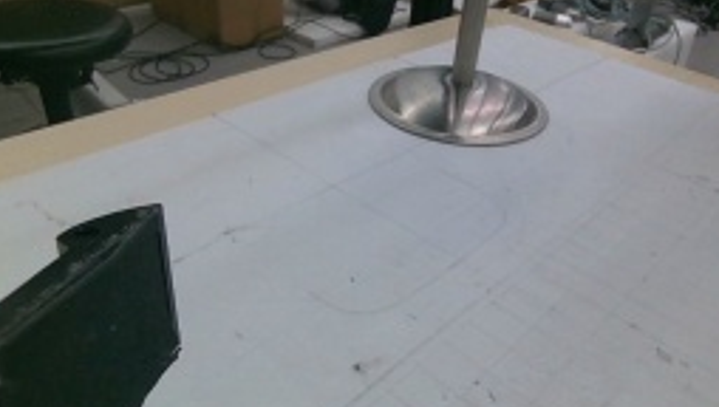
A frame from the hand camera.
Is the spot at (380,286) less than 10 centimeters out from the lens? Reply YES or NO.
NO

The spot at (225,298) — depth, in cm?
about 31 centimeters

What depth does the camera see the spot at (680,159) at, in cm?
about 46 centimeters

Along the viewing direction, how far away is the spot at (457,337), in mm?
about 292 millimeters

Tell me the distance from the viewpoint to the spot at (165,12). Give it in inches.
about 99 inches

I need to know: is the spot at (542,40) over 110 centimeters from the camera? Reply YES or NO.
NO

